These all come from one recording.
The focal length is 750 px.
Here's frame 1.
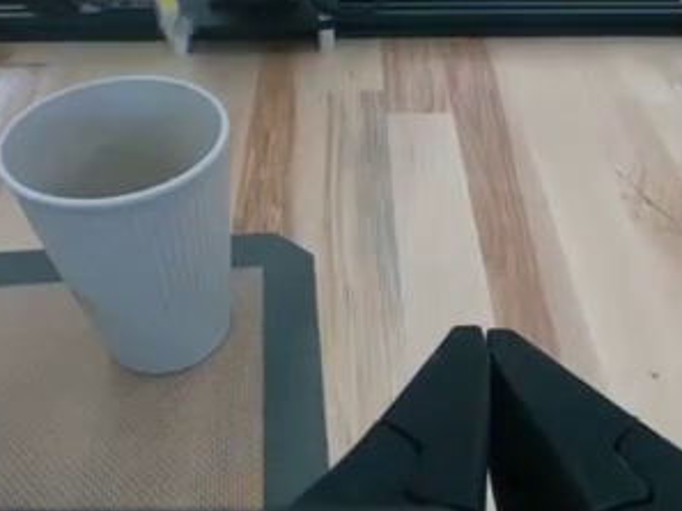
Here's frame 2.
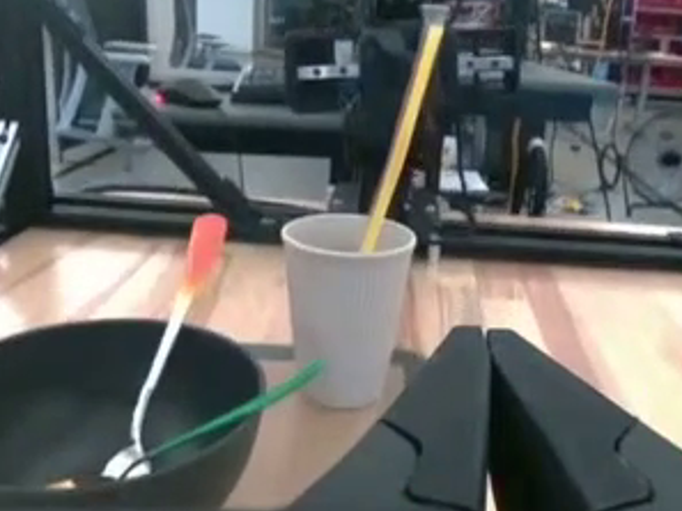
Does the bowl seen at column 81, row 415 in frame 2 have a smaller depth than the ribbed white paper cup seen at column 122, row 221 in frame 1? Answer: No.
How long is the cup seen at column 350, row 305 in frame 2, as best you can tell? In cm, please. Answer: 12.5 cm.
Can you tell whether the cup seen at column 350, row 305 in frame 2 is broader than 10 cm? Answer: No.
